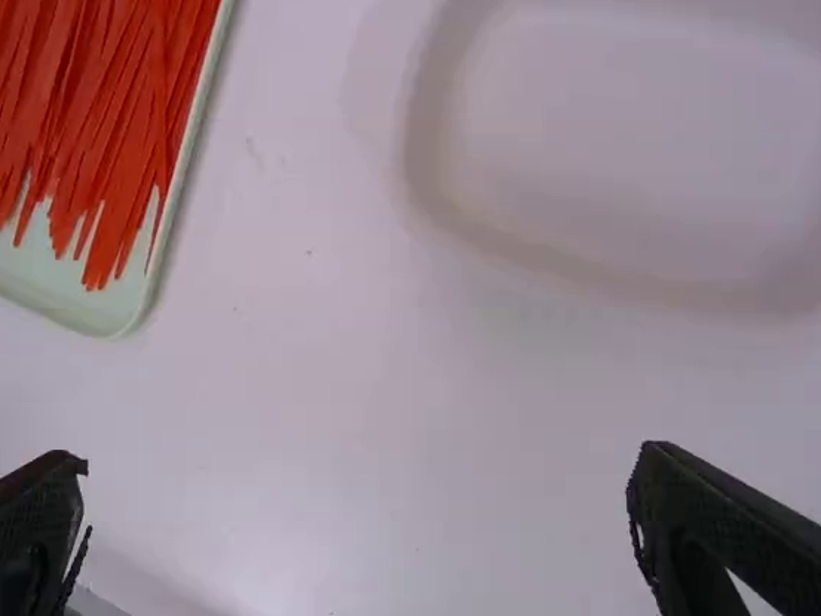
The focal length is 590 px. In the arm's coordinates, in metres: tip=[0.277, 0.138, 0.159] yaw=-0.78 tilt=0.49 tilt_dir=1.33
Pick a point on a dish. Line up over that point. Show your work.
Dish: at (621, 141)
Going straight down, the gripper lands at: (468, 325)
Gap right in the image ≈ 0.067 m
Gap up in the image ≈ 0.083 m
Image right, in the arm's axes = (cos(yaw), sin(yaw)) = (cos(-0.78), sin(-0.78)) = (0.711, -0.703)
Image up, in the arm's axes = (-sin(yaw), cos(yaw)) = (0.703, 0.711)
Move = gap right × image right + gap up × image up = 0.067 × (0.711, -0.703) + 0.083 × (0.703, 0.711) = (0.106, 0.012) m
New position = tip + move = (0.277, 0.138) + (0.106, 0.012) = (0.383, 0.150) m
Distance to move = √(0.106² + 0.012²) = 0.107 m
Lined up already (within 0.02 m)? 0.107 ≥ 0.02, so no
